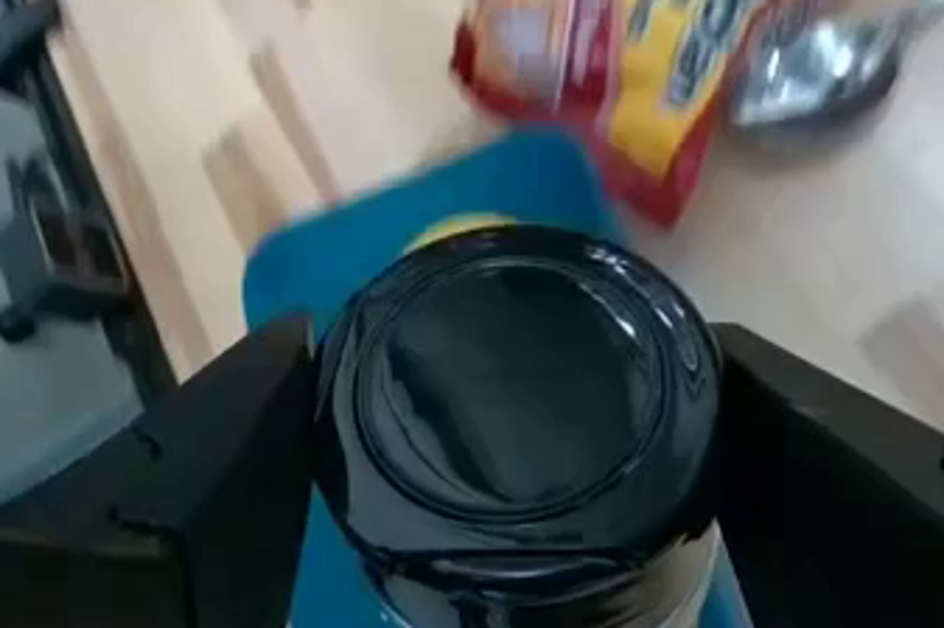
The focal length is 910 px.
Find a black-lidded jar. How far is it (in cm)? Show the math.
Location: (516, 354)
Edge pixels: (317, 463), (710, 463)
Size in the image = 710 − 317 = 393 px
Real size ≈ 3.8 cm
Depth = focal length × real size / size in the image = 910 × 3.8 / 393 = 8.8 cm
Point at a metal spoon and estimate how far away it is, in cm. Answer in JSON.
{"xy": [822, 74], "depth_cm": 29.4}
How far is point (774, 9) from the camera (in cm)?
29.1
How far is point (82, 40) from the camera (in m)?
0.488
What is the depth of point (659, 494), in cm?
8.3
